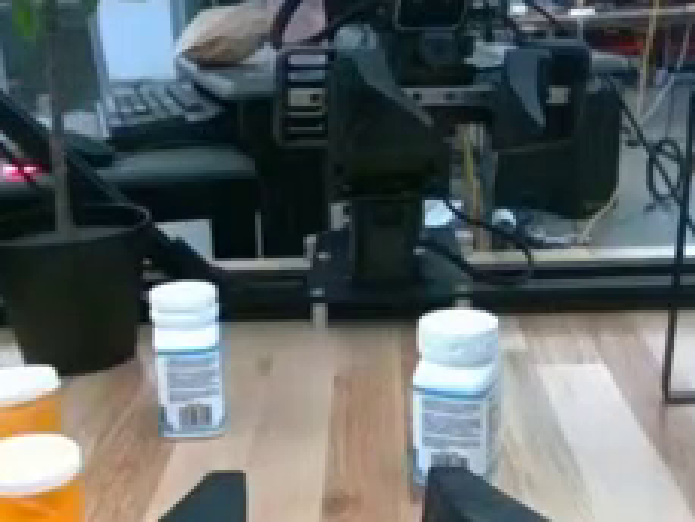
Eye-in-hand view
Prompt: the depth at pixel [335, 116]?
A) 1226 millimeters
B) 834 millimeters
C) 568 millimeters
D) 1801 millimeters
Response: C) 568 millimeters

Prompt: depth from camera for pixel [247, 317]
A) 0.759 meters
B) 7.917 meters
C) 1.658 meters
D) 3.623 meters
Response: A) 0.759 meters

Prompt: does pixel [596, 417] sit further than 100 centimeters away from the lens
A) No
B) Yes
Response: A) No

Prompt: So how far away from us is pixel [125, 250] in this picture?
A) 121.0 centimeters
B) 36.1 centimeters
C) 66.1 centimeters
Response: C) 66.1 centimeters

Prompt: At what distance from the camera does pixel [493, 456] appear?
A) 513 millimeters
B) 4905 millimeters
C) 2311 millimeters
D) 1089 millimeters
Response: A) 513 millimeters

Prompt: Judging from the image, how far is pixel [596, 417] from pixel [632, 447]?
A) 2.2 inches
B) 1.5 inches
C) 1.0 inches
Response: B) 1.5 inches

